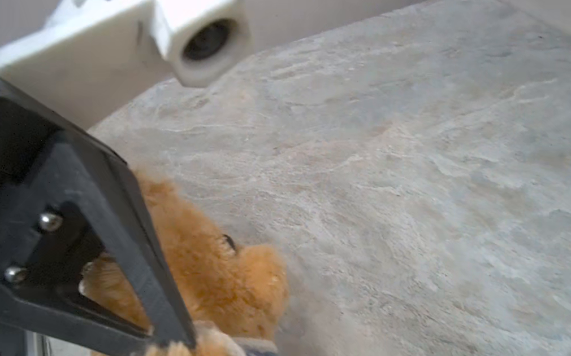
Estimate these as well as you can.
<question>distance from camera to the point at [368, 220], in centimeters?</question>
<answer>Roughly 37.6 centimeters from the viewpoint.</answer>
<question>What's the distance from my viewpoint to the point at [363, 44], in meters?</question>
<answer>0.613 meters.</answer>
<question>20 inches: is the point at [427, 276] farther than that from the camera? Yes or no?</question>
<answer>no</answer>
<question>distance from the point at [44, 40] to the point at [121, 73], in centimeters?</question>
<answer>approx 2.8 centimeters</answer>
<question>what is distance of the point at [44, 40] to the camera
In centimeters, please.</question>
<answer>That's 11.7 centimeters.</answer>
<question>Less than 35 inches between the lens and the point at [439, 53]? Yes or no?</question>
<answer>yes</answer>
